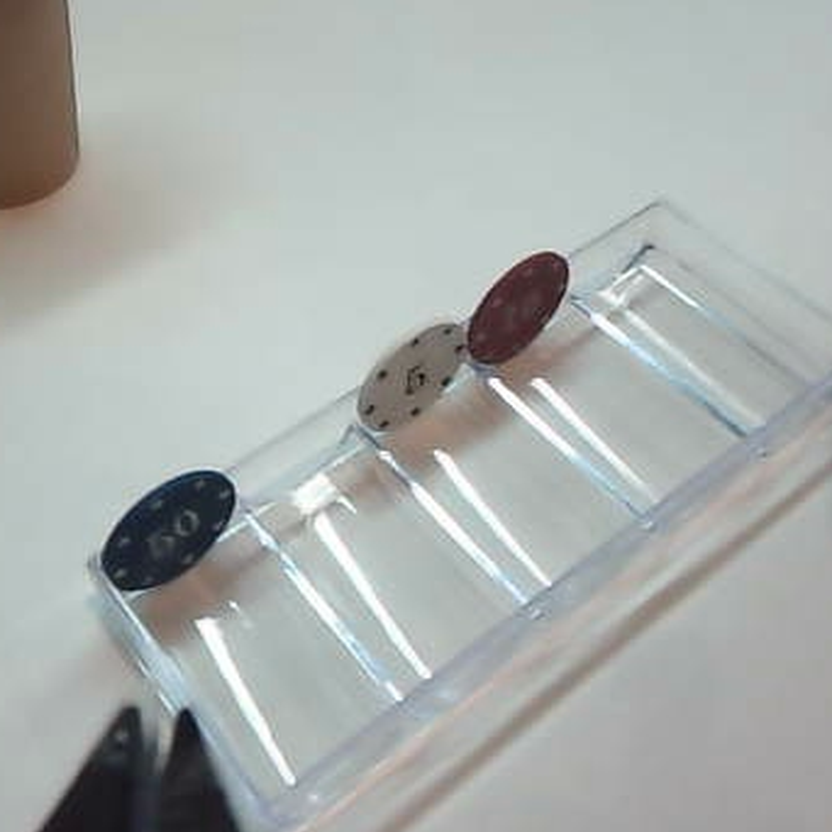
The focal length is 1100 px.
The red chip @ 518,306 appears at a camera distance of three hundred seventeen millimetres.
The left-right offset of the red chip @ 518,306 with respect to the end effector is eighty-one millimetres to the right.
